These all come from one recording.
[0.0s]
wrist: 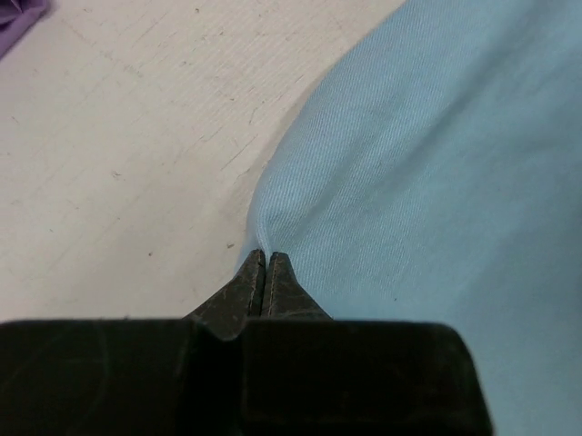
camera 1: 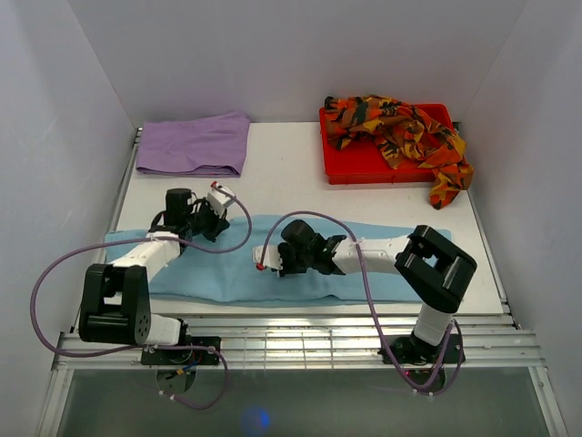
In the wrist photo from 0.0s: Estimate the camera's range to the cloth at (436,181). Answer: Approx. 0.191 m
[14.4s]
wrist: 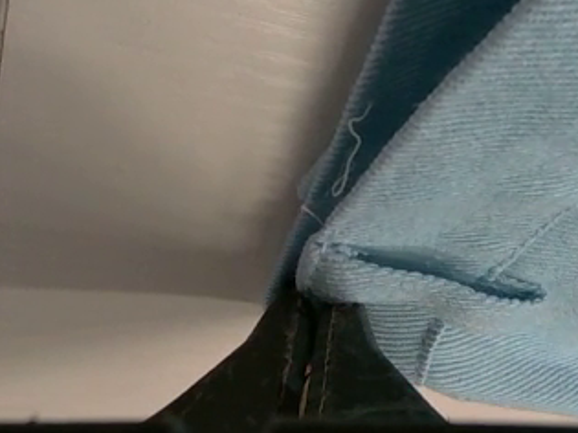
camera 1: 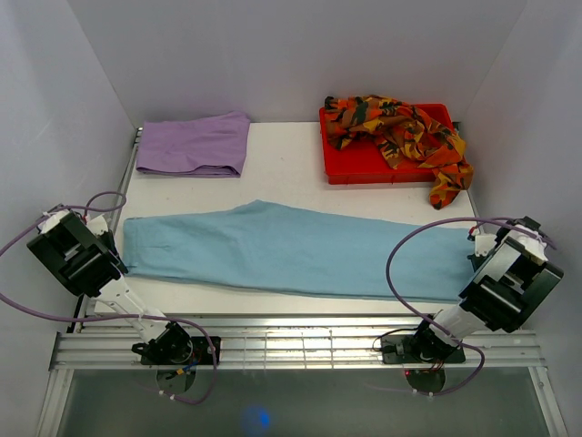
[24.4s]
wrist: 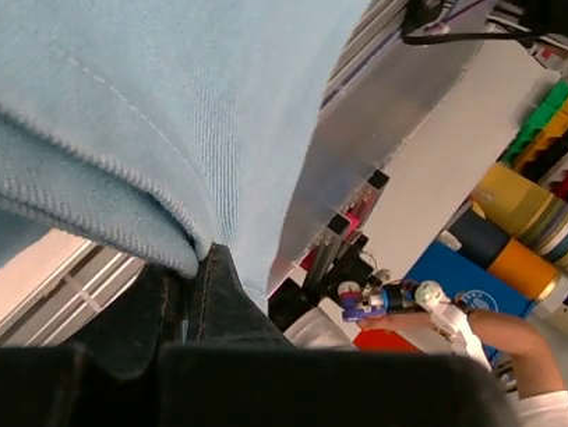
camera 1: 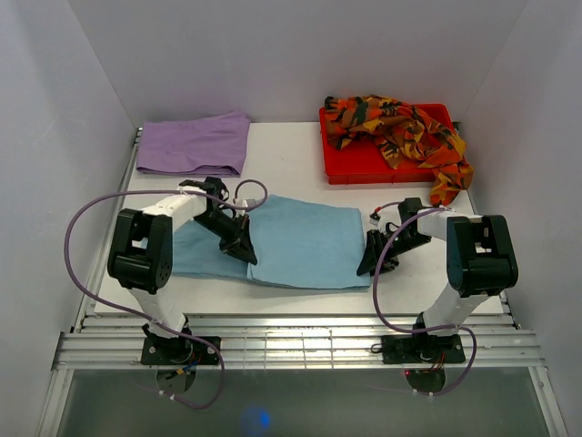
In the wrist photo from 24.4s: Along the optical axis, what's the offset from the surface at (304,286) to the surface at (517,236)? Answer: Approx. 1.766 m
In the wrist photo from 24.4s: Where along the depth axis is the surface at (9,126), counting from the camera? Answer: Approx. 0.116 m
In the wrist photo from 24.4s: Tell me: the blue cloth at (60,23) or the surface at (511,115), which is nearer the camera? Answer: The blue cloth at (60,23)
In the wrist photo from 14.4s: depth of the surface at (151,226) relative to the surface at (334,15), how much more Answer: Approx. 0.026 m
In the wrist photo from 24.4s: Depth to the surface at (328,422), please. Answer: Approx. 0.032 m
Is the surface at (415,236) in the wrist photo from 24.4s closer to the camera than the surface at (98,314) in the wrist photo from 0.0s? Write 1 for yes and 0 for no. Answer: 0
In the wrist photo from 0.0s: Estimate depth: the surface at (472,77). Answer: Approx. 0.186 m
